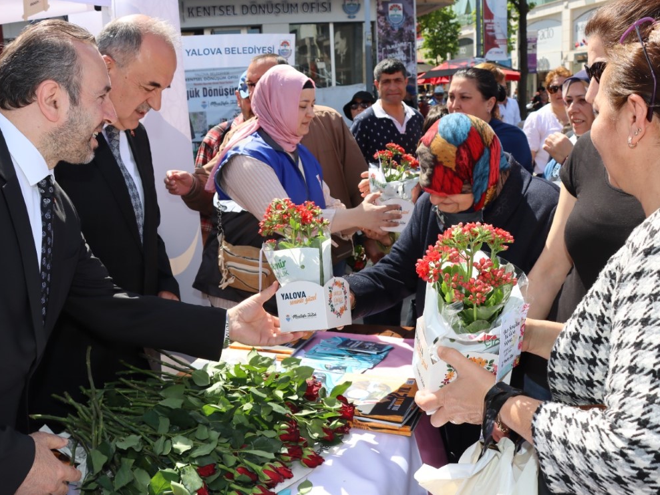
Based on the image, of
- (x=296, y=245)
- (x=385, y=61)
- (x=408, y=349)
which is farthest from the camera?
(x=385, y=61)

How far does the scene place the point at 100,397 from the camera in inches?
73.9

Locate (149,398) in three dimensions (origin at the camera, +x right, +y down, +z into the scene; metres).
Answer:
(-0.52, 0.44, 1.91)

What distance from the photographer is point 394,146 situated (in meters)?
3.21

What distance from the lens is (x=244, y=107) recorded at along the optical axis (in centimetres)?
487

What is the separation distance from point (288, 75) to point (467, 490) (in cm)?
215

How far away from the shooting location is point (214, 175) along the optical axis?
2.97 meters

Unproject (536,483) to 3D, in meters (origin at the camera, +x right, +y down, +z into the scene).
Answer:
(0.45, 0.51, 1.49)

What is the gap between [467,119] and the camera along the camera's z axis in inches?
95.6

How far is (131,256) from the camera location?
275 cm

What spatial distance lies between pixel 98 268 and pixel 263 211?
84 cm

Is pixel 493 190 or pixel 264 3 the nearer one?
pixel 493 190

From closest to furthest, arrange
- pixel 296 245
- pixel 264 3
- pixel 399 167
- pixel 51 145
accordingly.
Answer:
pixel 51 145, pixel 296 245, pixel 399 167, pixel 264 3

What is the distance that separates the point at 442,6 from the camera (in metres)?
23.1

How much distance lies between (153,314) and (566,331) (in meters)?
1.31

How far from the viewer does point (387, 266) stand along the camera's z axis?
2728 mm

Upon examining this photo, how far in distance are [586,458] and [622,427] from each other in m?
0.11

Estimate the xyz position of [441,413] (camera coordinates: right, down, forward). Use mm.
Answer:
(270, 402, 1645)

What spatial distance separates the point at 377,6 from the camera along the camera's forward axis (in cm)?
1984

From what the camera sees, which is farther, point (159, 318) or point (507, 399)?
point (159, 318)

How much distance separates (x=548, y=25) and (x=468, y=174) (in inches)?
1546

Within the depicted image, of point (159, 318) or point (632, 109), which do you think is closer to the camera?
point (632, 109)

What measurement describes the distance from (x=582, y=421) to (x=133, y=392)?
4.11ft
